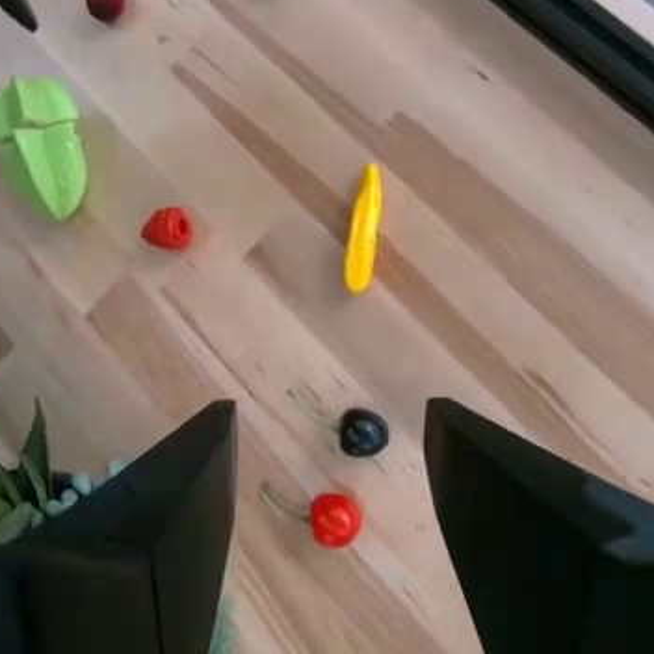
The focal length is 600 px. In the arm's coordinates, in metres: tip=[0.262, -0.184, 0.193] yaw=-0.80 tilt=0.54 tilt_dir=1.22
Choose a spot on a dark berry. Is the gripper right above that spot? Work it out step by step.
Dark berry: pixel (363, 424)
Spot straight below the gripper: (404, 405)
Gap right in the image ~ -0.018 m
Gap up in the image ~ -0.009 m
Image right, in the arm's axes = (cos(yaw), sin(yaw)) = (cos(-0.80), sin(-0.80)) = (0.697, -0.717)
Image up, in the arm's axes = (-sin(yaw), cos(yaw)) = (0.717, 0.697)
Move = gap right * image right + gap up * image up = -0.018 * (0.697, -0.717) + (-0.009) * (0.717, 0.697) = (-0.019, 0.007) m
Goal = tip + move = (0.262, -0.184) + (-0.019, 0.007) = (0.243, -0.177) m
Length of the move = sqrt((-0.019)**2 + 0.007**2) = 0.02025 m
Lined up (within 0.02 m)? 0.02025 >= 0.02, so no
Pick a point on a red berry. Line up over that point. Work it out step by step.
Red berry: pixel (337, 521)
Spot straight below the gripper: (404, 405)
Gap right in the image ~ -0.032 m
Gap up in the image ~ -0.055 m
Image right, in the arm's axes = (cos(yaw), sin(yaw)) = (cos(-0.80), sin(-0.80)) = (0.697, -0.717)
Image up, in the arm's axes = (-sin(yaw), cos(yaw)) = (0.717, 0.697)
Move = gap right * image right + gap up * image up = -0.032 * (0.697, -0.717) + (-0.055) * (0.717, 0.697) = (-0.062, -0.015) m
Goal = tip + move = (0.262, -0.184) + (-0.062, -0.015) = (0.200, -0.199) m
Length of the move = sqrt((-0.062)**2 + (-0.015)**2) = 0.064 m
Lined up to begin with (within 0.02 m)? 0.064 >= 0.02, so no
